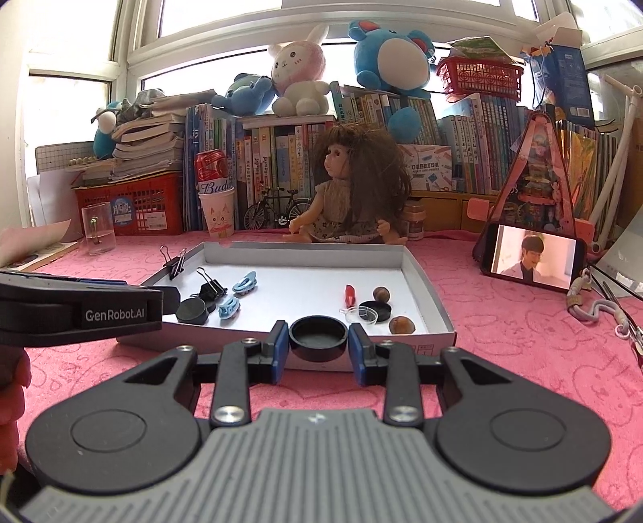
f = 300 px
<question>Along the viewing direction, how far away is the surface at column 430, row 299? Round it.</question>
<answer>Depth: 28 centimeters.</answer>
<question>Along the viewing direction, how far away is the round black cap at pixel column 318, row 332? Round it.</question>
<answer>Depth: 15 centimeters.</answer>
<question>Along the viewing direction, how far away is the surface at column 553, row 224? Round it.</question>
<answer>Depth: 35 centimeters.</answer>
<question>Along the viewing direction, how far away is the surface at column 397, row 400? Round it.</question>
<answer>Depth: 6 centimeters.</answer>
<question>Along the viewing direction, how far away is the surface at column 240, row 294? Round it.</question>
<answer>Depth: 34 centimeters.</answer>
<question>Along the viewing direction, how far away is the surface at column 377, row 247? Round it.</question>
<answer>Depth: 42 centimeters.</answer>
